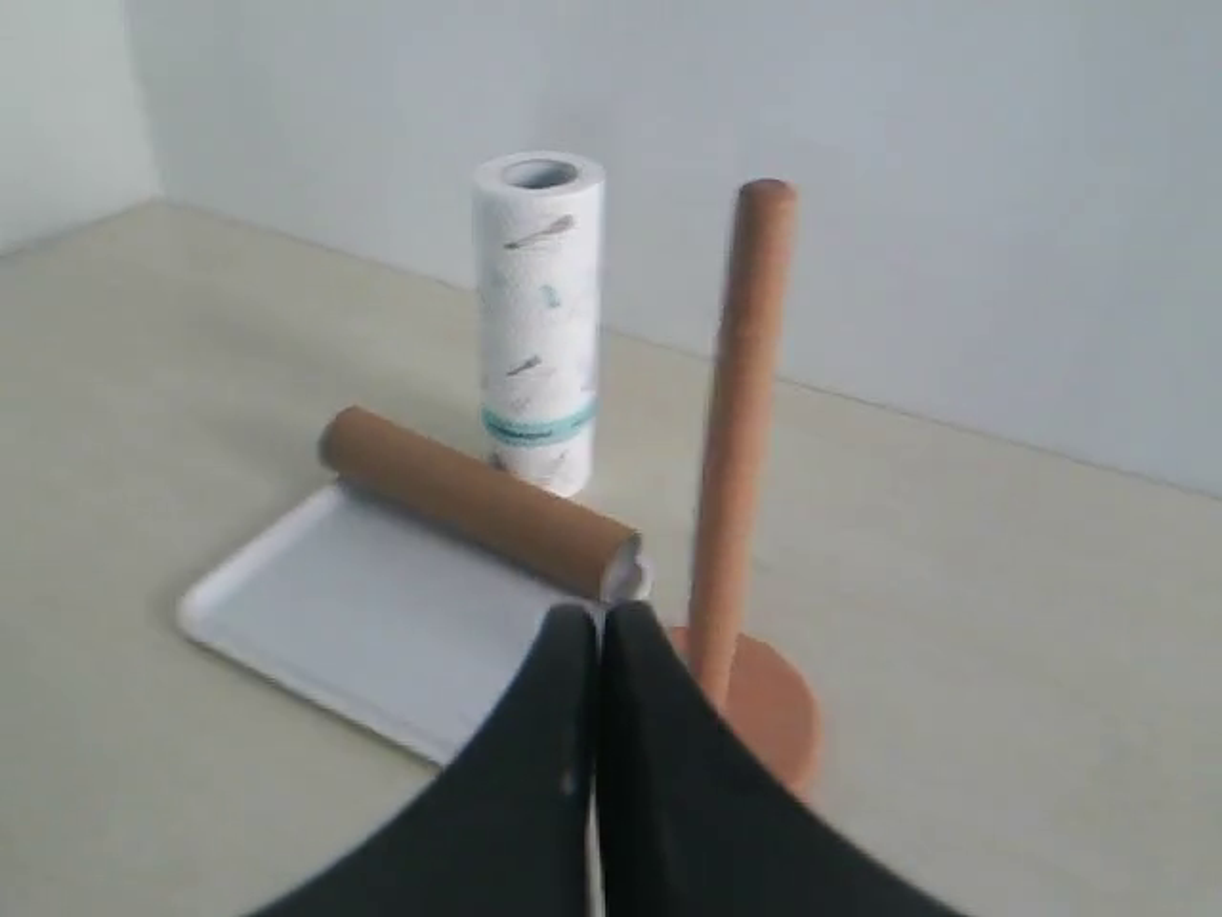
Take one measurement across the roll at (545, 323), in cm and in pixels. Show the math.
True size ≈ 7.9 cm
Opposite edges: (482, 323), (598, 323)
Size in the image = 598 − 482 = 116 px
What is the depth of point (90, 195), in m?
1.118
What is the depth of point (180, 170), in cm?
115.6
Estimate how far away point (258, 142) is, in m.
1.059
